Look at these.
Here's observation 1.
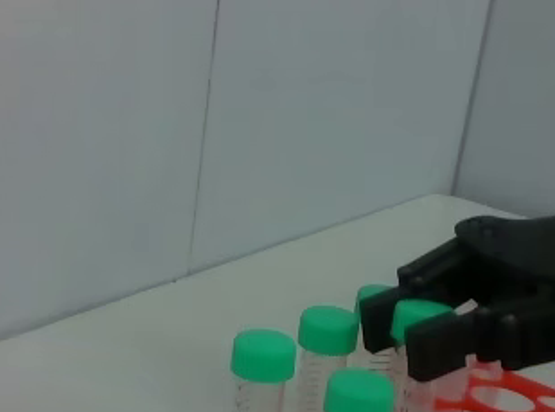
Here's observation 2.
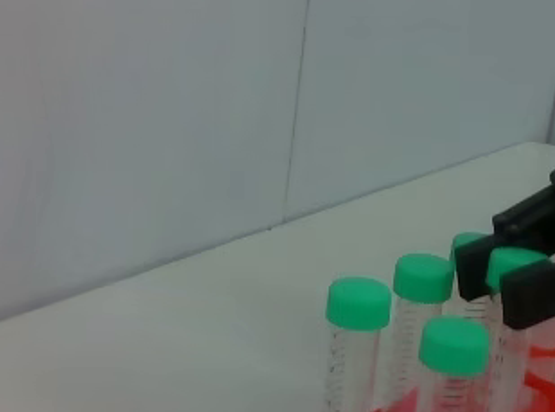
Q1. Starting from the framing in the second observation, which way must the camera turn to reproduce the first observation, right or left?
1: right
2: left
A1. 1

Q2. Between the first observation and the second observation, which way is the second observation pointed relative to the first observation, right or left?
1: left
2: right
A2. 1

